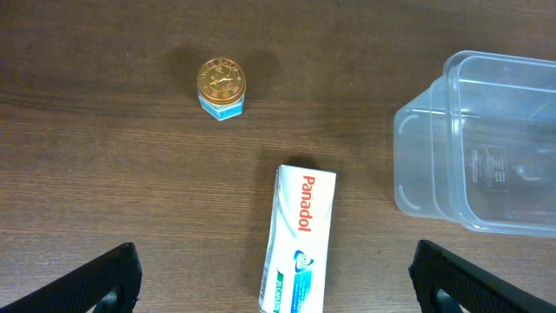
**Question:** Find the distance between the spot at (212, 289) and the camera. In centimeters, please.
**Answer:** 24.9

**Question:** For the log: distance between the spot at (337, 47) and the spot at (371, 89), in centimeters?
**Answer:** 5.9

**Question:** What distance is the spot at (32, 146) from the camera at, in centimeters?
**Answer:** 25.0

